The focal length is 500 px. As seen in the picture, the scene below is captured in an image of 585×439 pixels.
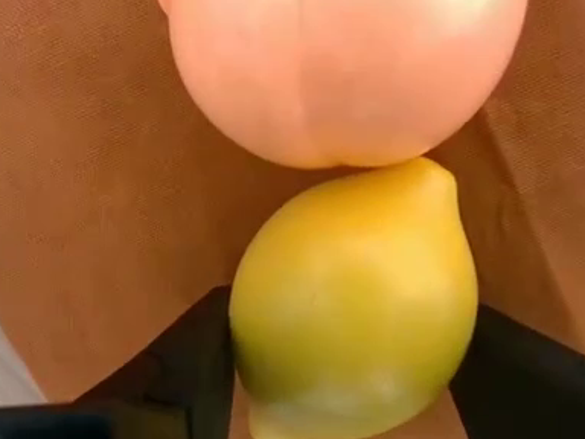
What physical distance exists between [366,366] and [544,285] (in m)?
0.05

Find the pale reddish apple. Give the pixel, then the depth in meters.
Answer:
[338,43], 0.065 meters

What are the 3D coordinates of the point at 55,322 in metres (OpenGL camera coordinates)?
(-0.057, -0.025, -0.118)

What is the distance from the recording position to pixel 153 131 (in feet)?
0.35

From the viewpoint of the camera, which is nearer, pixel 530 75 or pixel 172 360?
pixel 172 360

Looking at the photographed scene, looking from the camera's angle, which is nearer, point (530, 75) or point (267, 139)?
point (267, 139)

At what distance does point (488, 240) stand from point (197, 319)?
2.50 inches

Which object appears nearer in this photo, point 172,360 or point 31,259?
point 172,360

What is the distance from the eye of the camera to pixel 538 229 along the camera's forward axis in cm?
10.6

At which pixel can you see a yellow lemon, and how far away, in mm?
(351, 310), 78 mm

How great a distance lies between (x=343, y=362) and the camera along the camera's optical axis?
8.0 centimetres

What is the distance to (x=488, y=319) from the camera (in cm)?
9.1

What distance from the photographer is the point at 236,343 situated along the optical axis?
0.09 meters

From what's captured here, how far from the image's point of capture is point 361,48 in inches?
2.56

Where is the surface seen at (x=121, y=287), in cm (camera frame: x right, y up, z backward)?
(-4.0, -1.6, -11.6)

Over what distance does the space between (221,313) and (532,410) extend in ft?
0.18

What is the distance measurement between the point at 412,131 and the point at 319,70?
0.02 metres

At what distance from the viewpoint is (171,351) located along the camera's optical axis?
0.07m

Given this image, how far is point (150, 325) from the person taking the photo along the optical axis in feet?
0.39
